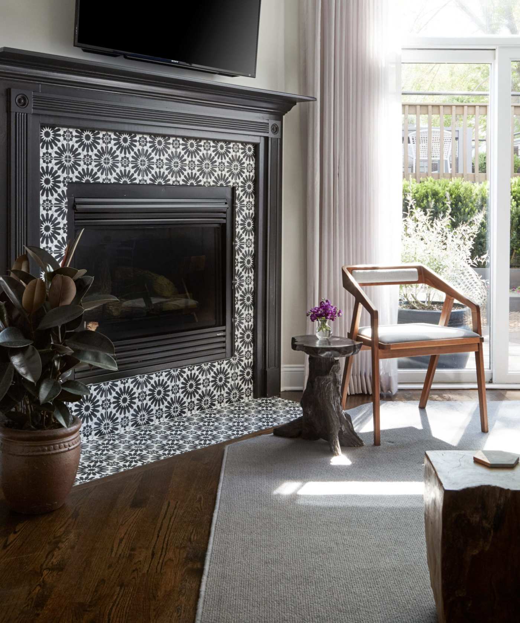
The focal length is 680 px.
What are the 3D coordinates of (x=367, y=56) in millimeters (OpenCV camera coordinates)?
(619, -1473, 3945)

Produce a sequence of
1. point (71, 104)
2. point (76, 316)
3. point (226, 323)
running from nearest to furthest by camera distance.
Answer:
1. point (76, 316)
2. point (71, 104)
3. point (226, 323)

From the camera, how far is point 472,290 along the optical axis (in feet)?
14.2

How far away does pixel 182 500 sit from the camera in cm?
247

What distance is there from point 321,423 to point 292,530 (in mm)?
943

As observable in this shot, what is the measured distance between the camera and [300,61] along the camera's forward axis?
3996 mm

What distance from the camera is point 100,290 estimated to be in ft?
10.6

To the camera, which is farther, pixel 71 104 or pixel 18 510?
pixel 71 104

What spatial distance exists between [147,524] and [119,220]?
1526mm

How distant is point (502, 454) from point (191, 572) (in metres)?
0.92

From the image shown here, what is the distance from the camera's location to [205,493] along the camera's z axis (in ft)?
8.34

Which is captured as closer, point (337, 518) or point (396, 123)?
point (337, 518)

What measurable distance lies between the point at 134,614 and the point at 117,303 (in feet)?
6.06

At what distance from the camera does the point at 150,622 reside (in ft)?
5.49

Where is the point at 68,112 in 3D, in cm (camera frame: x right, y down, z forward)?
(-82, -85, 291)

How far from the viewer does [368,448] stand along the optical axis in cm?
308

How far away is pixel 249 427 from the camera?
3379mm

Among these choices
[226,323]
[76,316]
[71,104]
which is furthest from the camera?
[226,323]

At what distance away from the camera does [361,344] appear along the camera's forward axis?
3146 millimetres

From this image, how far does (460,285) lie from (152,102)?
2250mm

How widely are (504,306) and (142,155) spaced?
2.44 m

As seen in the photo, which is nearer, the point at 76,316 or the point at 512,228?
the point at 76,316

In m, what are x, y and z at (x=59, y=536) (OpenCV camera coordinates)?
(-0.63, 0.71, 2.16)
